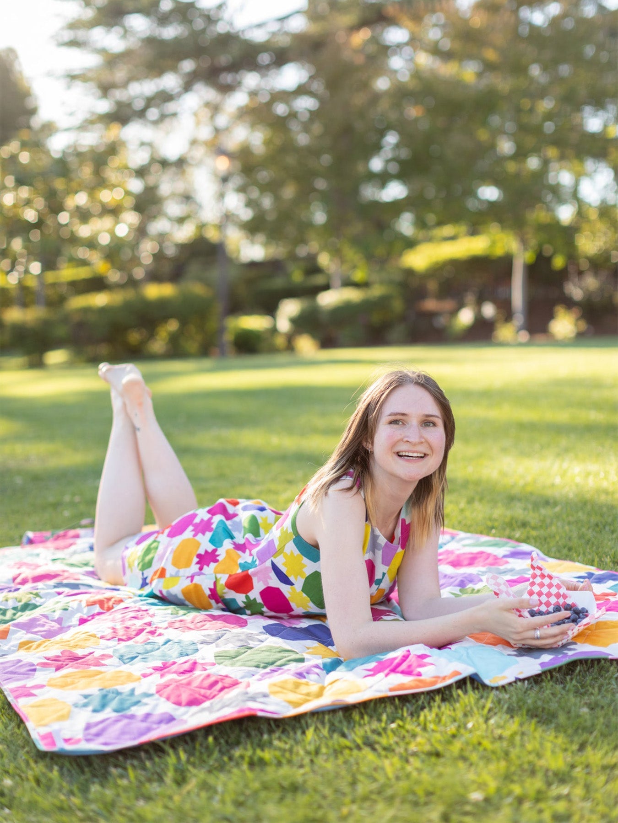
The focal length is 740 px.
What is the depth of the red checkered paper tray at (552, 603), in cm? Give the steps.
Edge pixels: (488, 573), (576, 635)
Real size: about 33.1 cm
Size in pixels = sqrt((576 - 488)^2 + (635 - 573)^2) = 108 px
Depth = focal length * real size / size in pixels = 740 * 33.1 / 108 = 226.8 cm
